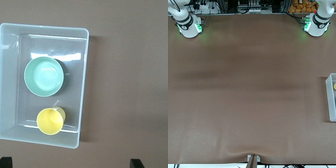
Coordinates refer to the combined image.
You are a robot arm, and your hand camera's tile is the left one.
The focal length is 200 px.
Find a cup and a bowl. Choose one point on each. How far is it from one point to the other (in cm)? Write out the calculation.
Cup: pixel (51, 121), depth ~ 58.0 cm
Bowl: pixel (43, 76), depth ~ 63.8 cm
Difference across the image ~ 14.0 cm
Depth difference = 63.8 - 58.0 = 5.8 cm
Distance = sqrt(difference across the image**2 + depth difference**2) = sqrt(14.0**2 + 5.8**2) = 15.2 cm
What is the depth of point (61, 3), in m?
0.606
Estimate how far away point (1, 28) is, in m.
0.535
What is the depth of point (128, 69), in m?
0.605
